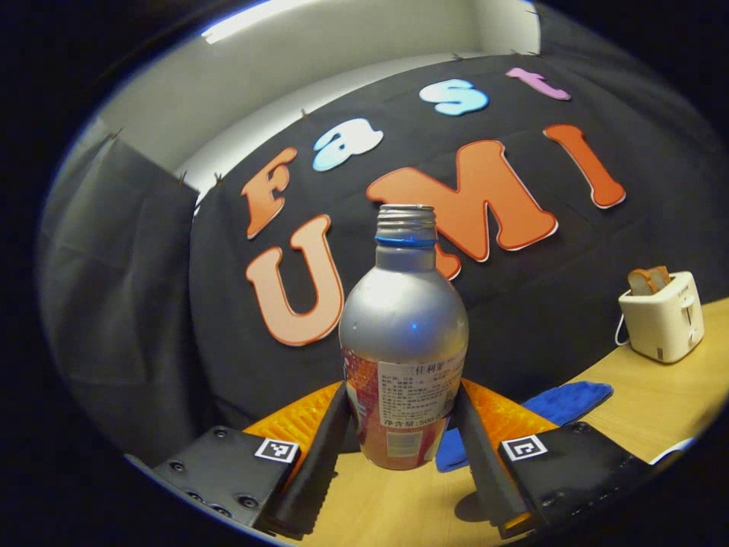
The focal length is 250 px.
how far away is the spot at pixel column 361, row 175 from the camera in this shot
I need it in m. 0.588 meters
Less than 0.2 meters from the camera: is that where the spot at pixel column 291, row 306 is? nope
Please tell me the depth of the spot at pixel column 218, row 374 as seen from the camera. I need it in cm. 58.2 centimeters
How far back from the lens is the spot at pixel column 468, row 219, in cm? 45.0 centimeters
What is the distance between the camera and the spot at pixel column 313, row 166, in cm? 69.5 centimeters
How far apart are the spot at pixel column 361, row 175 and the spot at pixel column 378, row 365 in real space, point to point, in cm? 59.8 centimeters
